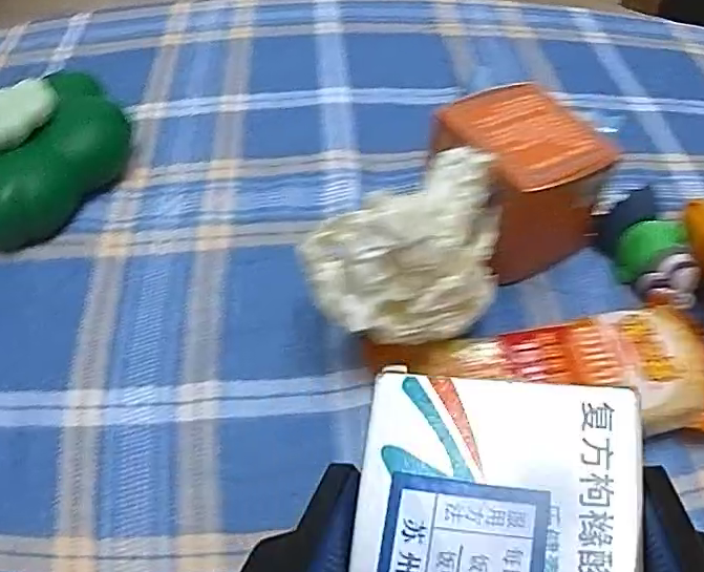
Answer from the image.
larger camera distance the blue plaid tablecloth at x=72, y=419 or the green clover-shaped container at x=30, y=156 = green clover-shaped container
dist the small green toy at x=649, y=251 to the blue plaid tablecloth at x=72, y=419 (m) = 0.201
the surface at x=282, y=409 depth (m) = 0.190
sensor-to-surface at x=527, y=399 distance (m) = 0.110
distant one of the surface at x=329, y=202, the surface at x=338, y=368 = surface at x=329, y=202
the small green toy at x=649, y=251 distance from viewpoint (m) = 0.207
